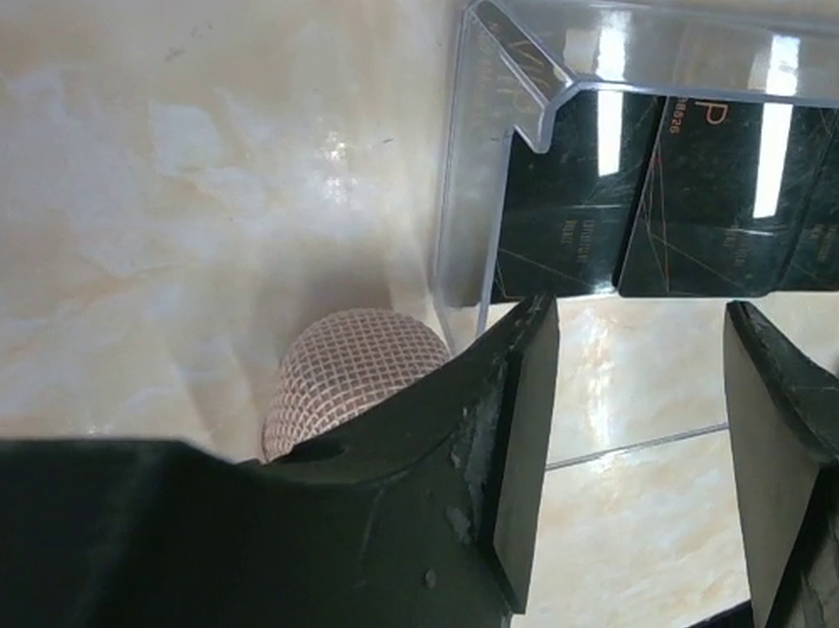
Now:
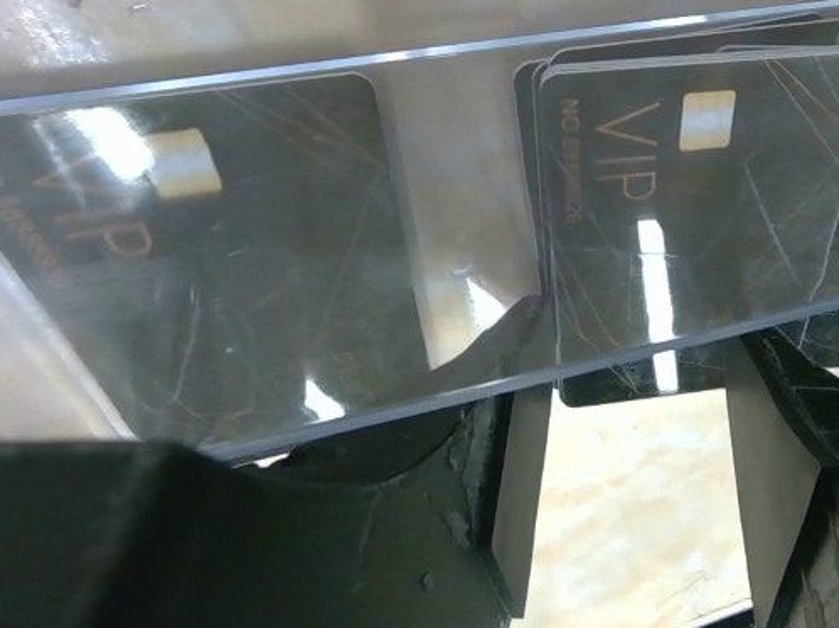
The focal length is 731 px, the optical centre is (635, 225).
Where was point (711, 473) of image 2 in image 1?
hidden
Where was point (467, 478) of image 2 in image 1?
on the gripper
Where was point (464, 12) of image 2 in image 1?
[763, 10]
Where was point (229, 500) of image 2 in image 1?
on the gripper
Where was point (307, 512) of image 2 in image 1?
on the gripper
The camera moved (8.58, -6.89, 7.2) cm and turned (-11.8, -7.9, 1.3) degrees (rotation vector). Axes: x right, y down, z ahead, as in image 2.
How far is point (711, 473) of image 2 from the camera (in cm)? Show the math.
In image 1: hidden, so can't triangulate
Depth ≈ 24.2 cm
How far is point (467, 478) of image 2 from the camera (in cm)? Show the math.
In image 1: it moves with the camera, so can't triangulate
Depth ≈ 7.5 cm
